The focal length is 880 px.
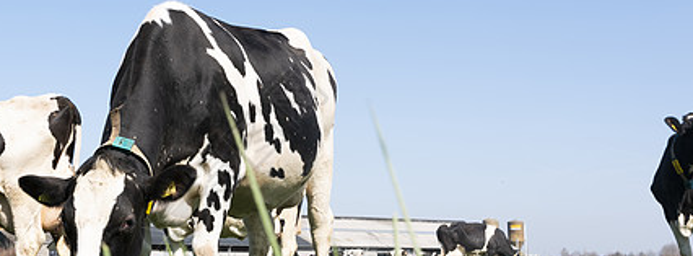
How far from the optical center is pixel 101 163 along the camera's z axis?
5.12 meters

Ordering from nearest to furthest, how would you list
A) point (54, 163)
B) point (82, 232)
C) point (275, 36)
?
point (82, 232), point (275, 36), point (54, 163)

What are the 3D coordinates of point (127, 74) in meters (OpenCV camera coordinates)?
(-1.60, -0.40, 6.29)

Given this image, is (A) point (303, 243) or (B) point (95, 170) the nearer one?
(B) point (95, 170)

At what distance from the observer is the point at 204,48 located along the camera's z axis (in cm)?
649

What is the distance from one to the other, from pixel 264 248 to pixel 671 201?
9035 mm

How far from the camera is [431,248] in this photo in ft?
259

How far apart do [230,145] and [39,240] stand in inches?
193

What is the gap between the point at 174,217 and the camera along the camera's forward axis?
227 inches

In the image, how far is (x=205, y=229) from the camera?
19.5 feet

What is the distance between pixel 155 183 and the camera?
5275mm

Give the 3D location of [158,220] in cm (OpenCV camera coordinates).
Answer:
(-123, 61, 564)

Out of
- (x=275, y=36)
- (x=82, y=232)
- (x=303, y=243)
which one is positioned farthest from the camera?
(x=303, y=243)

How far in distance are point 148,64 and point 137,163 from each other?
3.56ft

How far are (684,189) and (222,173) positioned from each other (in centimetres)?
1035

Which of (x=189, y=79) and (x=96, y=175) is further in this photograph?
(x=189, y=79)

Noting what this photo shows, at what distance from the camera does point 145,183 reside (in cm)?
527

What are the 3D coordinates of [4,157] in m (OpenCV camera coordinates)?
(-3.91, 0.33, 9.62)

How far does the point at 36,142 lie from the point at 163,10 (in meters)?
3.93

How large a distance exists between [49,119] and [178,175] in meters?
5.38

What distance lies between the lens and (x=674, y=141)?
14.3 m

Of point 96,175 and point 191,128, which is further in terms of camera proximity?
point 191,128

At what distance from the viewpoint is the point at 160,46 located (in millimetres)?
6344
